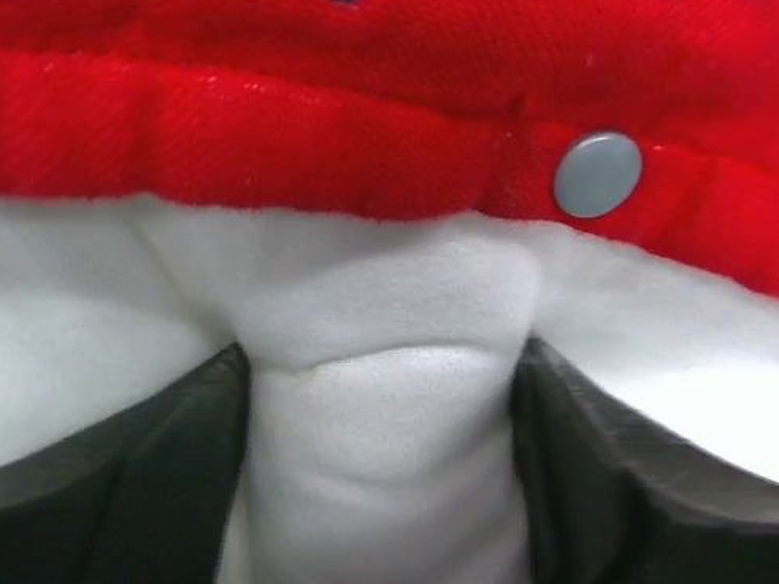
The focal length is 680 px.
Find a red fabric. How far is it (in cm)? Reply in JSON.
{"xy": [42, 23], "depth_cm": 8.7}
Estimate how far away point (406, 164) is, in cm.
9.9
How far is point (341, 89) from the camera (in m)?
0.095
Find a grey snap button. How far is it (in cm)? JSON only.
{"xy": [598, 170], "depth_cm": 11.0}
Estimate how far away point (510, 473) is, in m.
0.128
